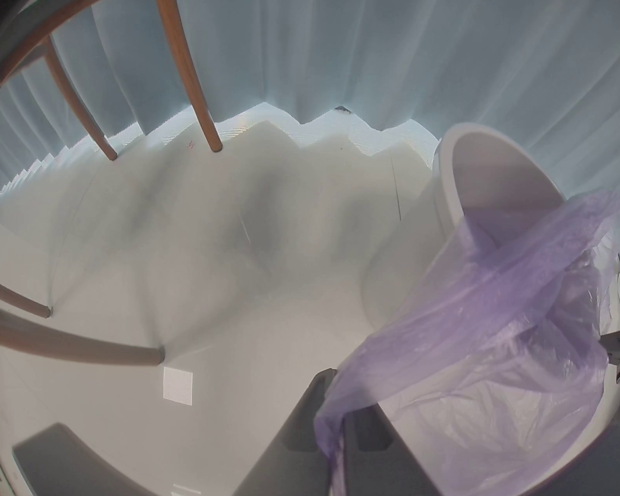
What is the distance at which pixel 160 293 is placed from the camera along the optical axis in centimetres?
29.8

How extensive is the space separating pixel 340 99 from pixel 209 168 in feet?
1.15

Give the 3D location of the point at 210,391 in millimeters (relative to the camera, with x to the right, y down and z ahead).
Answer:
(-154, 207, 244)

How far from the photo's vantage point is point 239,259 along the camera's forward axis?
329 mm

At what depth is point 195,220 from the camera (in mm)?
357

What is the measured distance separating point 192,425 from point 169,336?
143 millimetres

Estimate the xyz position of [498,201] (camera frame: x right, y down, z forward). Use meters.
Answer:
(0.226, -0.063, 0.183)

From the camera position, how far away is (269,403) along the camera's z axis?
242 millimetres

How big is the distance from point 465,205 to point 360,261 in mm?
184

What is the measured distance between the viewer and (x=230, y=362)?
0.862 feet

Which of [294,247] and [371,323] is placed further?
[294,247]

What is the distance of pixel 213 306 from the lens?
0.30 meters

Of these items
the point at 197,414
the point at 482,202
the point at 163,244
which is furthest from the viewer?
the point at 163,244

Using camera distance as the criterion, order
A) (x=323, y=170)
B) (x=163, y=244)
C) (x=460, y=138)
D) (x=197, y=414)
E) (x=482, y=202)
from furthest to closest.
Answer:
(x=323, y=170) → (x=163, y=244) → (x=197, y=414) → (x=482, y=202) → (x=460, y=138)

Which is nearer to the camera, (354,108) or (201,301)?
(201,301)

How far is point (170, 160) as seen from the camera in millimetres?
421

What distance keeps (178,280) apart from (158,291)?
4.2 centimetres

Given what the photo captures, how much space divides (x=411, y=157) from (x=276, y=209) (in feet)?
1.21

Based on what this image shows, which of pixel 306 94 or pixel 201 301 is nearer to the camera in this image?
pixel 201 301

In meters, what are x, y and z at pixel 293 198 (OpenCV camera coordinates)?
(-0.032, -0.094, 0.383)

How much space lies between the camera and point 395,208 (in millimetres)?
387

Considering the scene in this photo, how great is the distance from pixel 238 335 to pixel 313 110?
47.6 centimetres

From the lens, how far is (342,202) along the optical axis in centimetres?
38.4
